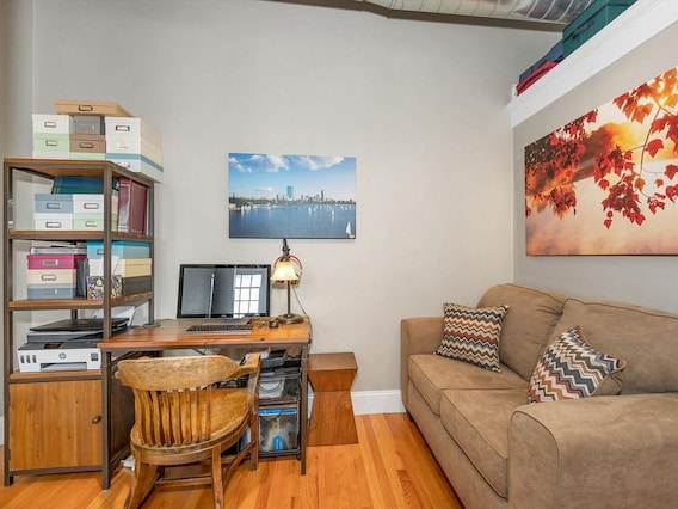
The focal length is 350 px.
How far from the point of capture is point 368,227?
2.63 m

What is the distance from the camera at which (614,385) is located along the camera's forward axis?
1336 mm

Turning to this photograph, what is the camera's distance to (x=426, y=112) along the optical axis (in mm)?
2660

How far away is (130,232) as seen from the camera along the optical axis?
2.17m

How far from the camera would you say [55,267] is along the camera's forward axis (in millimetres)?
2010

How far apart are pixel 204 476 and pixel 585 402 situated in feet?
5.89

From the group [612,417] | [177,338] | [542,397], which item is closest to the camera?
[612,417]

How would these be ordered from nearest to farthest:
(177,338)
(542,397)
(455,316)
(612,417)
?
(612,417)
(542,397)
(177,338)
(455,316)

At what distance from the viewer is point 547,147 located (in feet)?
7.63

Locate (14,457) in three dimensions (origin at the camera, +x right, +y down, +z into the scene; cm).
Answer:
(-171, 107, 192)

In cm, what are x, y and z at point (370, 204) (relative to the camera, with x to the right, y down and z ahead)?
(25, -38, 262)

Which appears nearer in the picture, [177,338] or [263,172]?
[177,338]

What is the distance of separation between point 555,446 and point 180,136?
2.72m

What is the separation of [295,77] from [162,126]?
101 centimetres

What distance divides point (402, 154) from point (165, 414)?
2214 mm

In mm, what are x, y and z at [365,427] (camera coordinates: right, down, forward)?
(193, 1212, 2427)

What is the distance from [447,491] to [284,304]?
1520 millimetres

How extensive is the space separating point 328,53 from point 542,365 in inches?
97.4

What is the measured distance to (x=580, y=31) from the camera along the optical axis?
203cm

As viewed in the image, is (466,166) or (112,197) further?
(466,166)

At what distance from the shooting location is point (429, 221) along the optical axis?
2.67 m

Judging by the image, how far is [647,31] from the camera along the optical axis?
1.63 metres

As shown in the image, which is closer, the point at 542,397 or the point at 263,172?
the point at 542,397
